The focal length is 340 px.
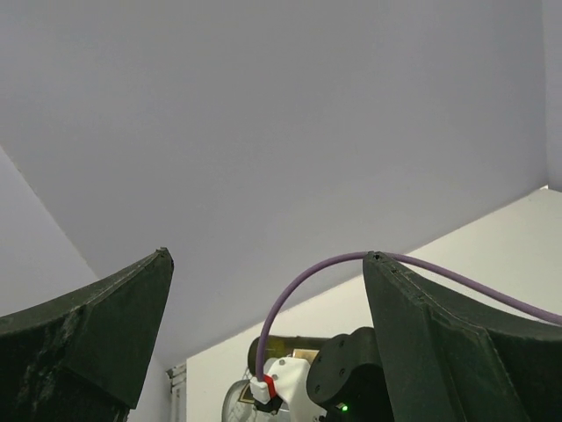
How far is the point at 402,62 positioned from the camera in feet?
2.505

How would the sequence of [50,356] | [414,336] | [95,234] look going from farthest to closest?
[95,234], [414,336], [50,356]

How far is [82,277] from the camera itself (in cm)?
70.3

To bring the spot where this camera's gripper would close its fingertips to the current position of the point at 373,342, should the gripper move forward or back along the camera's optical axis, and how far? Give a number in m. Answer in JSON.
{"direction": "forward", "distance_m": 0.105}

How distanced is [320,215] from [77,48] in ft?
1.955

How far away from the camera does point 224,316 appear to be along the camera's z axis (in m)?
0.874

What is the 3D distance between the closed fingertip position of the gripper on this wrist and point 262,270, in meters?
0.718

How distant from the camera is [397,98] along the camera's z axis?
2.593ft

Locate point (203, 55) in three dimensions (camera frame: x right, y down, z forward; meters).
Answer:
(-0.155, -0.308, 0.662)

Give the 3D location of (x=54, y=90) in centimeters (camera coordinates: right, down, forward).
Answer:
(-41.8, -22.9, 62.3)

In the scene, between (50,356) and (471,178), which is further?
(471,178)

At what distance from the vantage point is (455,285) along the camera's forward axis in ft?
2.569

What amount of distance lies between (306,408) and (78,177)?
62.2 cm

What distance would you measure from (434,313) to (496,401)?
23 millimetres

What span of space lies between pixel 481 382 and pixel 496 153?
3.342 feet

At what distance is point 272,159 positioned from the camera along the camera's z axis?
767 millimetres

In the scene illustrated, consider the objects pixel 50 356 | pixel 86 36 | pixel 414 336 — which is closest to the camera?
pixel 50 356

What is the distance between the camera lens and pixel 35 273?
0.564 m

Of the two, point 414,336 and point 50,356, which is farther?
point 414,336

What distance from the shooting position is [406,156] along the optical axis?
0.846 metres

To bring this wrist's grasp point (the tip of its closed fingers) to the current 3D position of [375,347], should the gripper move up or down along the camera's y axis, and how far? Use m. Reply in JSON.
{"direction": "down", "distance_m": 0.078}

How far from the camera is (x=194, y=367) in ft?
2.762

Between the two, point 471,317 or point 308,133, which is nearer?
point 471,317

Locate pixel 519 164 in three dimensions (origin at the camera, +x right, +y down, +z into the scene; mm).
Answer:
(654, -139, 942)

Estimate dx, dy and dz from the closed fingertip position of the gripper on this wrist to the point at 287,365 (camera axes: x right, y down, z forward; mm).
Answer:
(11, 131, 194)

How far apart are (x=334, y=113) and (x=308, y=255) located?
34.9 cm

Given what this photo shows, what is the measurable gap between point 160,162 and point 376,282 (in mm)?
664
